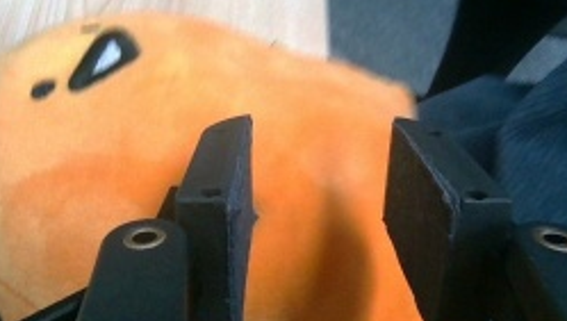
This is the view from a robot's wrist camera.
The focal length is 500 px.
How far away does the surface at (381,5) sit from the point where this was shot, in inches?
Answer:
46.7 in
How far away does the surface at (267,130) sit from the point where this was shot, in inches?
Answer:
4.4 in
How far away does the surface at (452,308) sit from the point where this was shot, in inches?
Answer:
3.2 in
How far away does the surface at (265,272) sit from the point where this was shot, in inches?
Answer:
3.9 in
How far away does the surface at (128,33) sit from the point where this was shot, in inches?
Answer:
4.7 in
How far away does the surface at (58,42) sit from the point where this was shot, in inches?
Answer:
4.6 in
